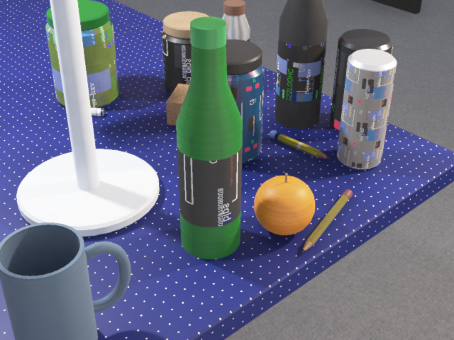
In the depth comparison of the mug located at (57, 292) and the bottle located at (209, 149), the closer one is the mug.
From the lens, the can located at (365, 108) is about 29 inches away.
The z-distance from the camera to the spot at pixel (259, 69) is 29 inches.
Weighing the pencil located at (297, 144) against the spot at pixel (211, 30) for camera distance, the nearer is the spot at pixel (211, 30).
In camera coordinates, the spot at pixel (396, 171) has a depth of 31 inches.
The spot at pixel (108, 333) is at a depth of 22 inches.
